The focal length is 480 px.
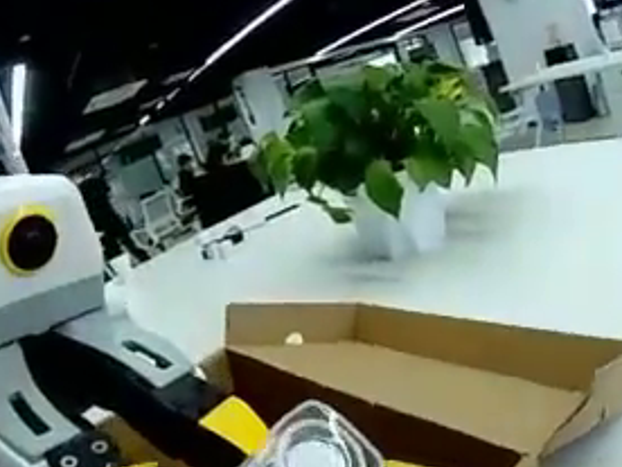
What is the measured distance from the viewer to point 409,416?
0.740 ft

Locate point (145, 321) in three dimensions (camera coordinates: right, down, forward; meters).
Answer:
(-0.332, 0.176, 0.904)

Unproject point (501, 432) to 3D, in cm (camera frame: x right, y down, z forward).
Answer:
(9.2, 9.2, 19.8)

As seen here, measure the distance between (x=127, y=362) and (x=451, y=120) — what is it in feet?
1.774

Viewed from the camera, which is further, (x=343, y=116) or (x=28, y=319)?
(x=343, y=116)

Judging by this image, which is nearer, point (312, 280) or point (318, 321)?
point (318, 321)

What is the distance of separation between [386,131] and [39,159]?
598.3 cm

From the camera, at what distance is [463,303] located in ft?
1.660

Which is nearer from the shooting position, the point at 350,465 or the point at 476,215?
the point at 350,465

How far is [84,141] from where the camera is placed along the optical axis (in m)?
5.482

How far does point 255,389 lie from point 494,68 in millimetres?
5807

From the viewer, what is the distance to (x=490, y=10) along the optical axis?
16.005 feet

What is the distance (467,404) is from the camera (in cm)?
25.0

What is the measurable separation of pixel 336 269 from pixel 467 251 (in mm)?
230

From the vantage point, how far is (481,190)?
907 millimetres

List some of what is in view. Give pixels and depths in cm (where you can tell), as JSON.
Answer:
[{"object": "potted plant", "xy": [368, 134], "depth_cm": 62.2}, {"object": "shoe box", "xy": [447, 382]}]

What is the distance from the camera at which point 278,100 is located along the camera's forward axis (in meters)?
5.504

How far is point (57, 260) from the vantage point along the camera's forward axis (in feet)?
0.565
